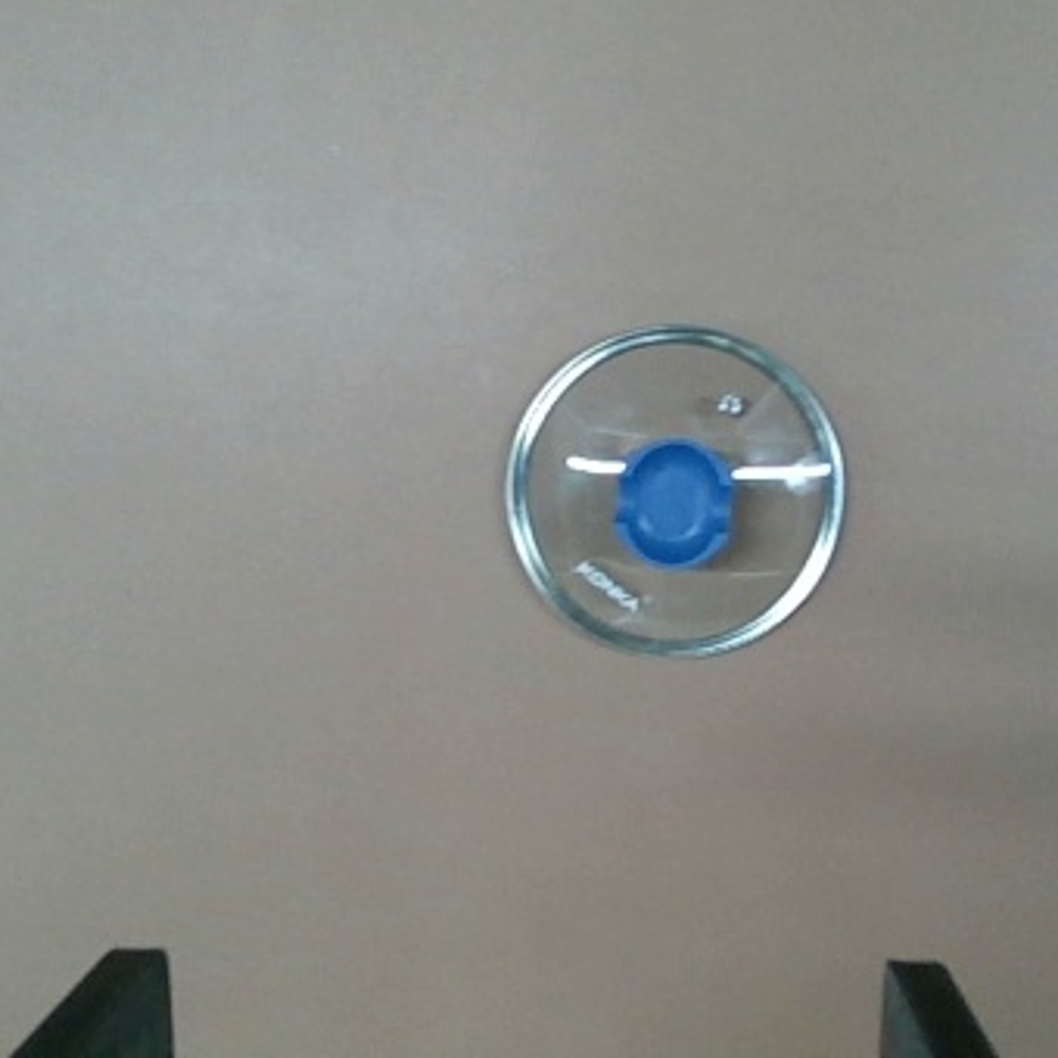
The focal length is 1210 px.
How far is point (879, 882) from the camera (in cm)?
65.8
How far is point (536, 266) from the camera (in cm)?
62.1
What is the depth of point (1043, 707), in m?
0.642
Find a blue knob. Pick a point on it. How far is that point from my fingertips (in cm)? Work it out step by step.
Where the fingertips would meet: at (528, 1029), depth: about 16.4 cm
Blue knob: at (673, 490), depth: about 57.6 cm
Ahead = object depth - fingertip depth = 57.6 - 16.4 = 41.2 cm
Right of the fingertips: about 4.3 cm
Down from the fingertips: about -10.2 cm
Total distance = sqrt(ahead^2 + right^2 + down^2) = sqrt(41.2^2 + 4.3^2 + (-10.2)^2) = 42.7 cm
